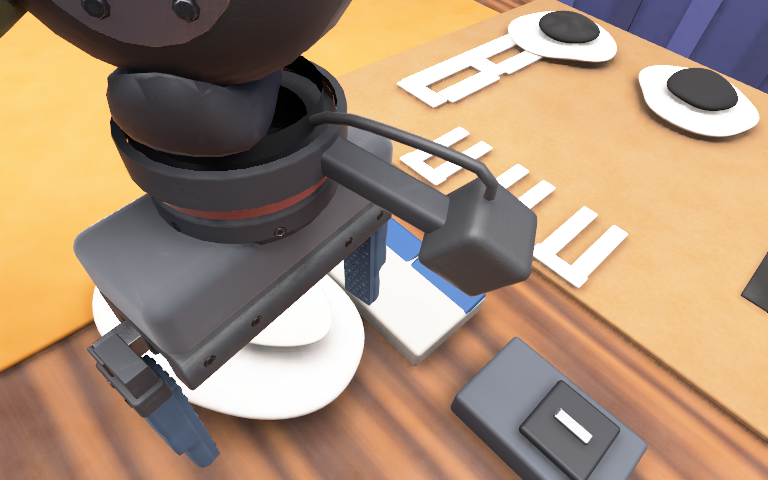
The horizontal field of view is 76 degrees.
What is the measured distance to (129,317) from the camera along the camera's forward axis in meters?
0.16

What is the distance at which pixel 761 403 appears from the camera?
40.4 centimetres

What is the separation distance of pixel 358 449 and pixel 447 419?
0.07m

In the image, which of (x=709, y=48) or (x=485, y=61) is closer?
(x=485, y=61)

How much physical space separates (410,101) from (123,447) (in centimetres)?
50.0

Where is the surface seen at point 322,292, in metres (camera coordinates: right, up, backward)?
(-0.047, -0.040, -0.378)

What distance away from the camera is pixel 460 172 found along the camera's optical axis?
1.847 ft

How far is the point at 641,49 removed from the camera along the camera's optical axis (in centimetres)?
83.4

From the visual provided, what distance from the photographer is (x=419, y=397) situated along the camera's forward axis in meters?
0.39

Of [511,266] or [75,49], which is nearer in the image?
[511,266]

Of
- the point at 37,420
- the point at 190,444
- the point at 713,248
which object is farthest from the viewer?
the point at 713,248

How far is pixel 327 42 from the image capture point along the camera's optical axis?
2.426 feet

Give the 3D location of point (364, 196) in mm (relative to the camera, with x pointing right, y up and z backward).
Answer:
(-6, 13, -143)

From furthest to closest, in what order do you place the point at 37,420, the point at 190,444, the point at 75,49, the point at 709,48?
1. the point at 709,48
2. the point at 75,49
3. the point at 37,420
4. the point at 190,444

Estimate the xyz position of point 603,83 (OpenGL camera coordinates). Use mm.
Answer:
(330, 235, -740)

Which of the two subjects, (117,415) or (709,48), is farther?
(709,48)

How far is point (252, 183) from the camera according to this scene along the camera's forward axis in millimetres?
131

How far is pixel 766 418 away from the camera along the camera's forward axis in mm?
395

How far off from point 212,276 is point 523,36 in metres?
0.77

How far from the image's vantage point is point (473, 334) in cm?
43.0

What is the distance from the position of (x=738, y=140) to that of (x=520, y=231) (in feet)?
2.33

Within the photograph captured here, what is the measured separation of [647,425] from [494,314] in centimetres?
14.6

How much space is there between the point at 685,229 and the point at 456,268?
1.664 ft
